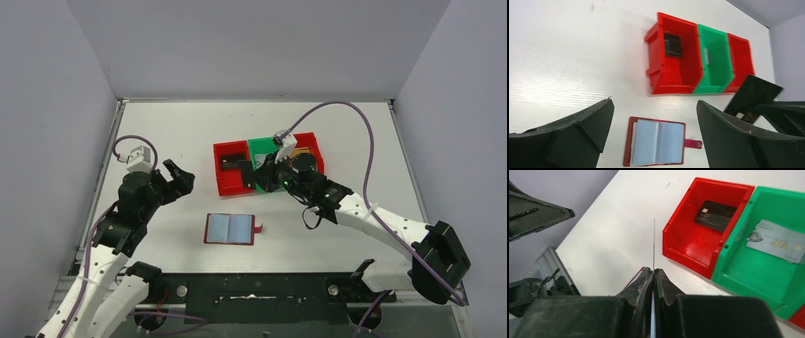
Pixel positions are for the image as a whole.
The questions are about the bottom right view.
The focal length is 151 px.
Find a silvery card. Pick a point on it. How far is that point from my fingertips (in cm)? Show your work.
Where the fingertips would meet: pixel (653, 271), depth ≈ 14.9 cm
Silvery card: pixel (778, 239), depth ≈ 27.9 cm
Ahead = object depth - fingertip depth = 27.9 - 14.9 = 13.0 cm
Right of the fingertips ≈ 23.1 cm
Down from the fingertips ≈ -4.3 cm
Total distance = sqrt(ahead^2 + right^2 + down^2) = sqrt(13.0^2 + 23.1^2 + (-4.3)^2) = 26.9 cm
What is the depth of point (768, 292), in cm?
26.2
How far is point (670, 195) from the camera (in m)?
0.441
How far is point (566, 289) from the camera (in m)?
0.476
